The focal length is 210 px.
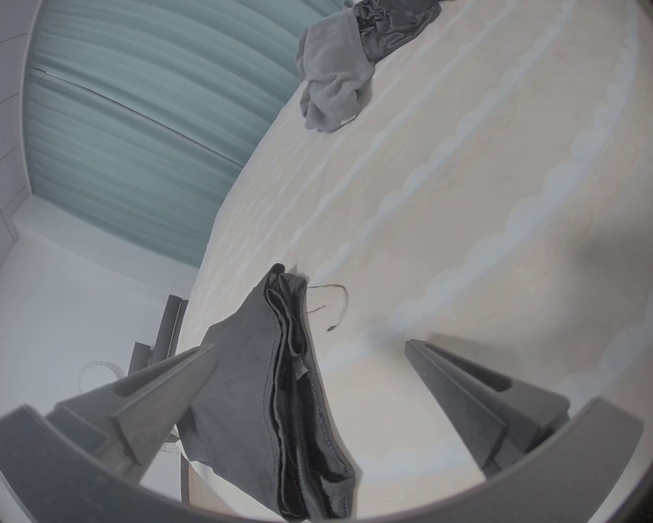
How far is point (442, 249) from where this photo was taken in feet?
0.37

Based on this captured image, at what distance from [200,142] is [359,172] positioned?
5.306ft

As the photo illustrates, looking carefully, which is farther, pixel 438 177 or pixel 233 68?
pixel 233 68

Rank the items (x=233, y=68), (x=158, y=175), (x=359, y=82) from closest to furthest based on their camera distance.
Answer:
1. (x=359, y=82)
2. (x=233, y=68)
3. (x=158, y=175)

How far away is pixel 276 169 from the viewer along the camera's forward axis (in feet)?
1.49

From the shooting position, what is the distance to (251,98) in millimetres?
1063

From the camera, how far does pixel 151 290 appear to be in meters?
1.91

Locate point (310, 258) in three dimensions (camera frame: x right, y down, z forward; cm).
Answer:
(-1.6, -0.3, 21.3)

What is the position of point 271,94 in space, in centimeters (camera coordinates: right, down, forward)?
(-34.1, -109.3, 107.4)

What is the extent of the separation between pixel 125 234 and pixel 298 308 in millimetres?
2837

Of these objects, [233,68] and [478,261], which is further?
[233,68]

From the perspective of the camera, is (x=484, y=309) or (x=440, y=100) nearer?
(x=484, y=309)

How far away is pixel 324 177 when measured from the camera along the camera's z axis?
250 millimetres

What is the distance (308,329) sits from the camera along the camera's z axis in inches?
6.92

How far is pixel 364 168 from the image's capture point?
0.19 meters

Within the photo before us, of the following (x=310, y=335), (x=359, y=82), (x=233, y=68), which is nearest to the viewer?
(x=310, y=335)

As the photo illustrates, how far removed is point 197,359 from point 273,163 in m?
0.53

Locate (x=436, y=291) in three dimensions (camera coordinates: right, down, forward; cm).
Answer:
(6.1, 1.7, 10.8)

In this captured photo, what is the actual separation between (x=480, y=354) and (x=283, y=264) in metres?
0.22

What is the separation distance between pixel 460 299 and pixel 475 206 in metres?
0.05

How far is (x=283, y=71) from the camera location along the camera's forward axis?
0.97 meters

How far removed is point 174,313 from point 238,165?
1814mm

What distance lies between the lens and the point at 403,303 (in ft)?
0.40
